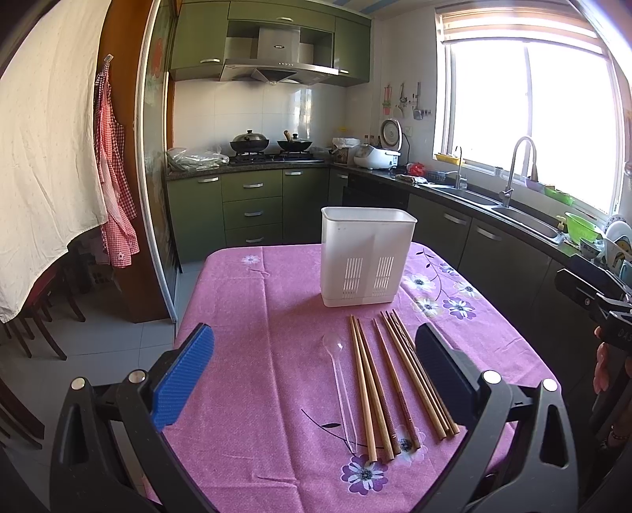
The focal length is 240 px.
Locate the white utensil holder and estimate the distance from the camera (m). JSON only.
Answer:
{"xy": [365, 257], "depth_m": 0.364}

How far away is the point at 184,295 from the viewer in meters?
1.51

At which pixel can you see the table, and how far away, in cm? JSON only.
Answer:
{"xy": [252, 355], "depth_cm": 30.6}

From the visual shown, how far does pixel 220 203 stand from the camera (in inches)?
65.38

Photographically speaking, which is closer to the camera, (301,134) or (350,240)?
(350,240)

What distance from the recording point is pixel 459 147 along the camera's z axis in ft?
3.92

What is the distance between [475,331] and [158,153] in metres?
1.83

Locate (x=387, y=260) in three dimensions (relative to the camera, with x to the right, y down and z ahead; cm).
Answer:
(11.6, 0.3, 37.3)

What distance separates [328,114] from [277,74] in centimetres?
77.6

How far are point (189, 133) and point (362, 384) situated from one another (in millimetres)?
2257

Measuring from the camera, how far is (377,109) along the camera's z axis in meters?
1.91

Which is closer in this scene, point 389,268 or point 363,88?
point 389,268

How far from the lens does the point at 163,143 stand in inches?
55.37

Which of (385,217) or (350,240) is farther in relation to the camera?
(385,217)

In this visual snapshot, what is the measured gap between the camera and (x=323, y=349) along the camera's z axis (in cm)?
32.5

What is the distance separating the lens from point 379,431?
210 mm

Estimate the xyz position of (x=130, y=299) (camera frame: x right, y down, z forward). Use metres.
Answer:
(-1.079, 0.242, 1.121)

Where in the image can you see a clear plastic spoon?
(339, 385)

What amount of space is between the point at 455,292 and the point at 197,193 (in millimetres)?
1663

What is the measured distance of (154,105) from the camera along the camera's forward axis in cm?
105.3
